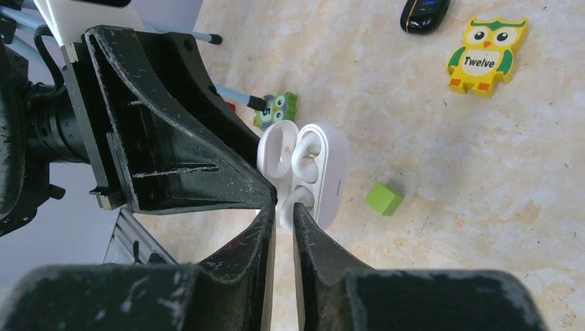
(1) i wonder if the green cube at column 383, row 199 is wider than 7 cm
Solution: No
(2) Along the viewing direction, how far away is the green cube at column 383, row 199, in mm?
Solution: 301 mm
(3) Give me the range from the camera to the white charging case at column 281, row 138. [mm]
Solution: 161 mm
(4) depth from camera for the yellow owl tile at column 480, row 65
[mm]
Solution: 273 mm
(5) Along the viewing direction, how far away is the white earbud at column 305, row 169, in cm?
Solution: 15.5 cm
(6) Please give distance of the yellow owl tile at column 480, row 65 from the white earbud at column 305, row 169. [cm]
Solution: 22.6 cm
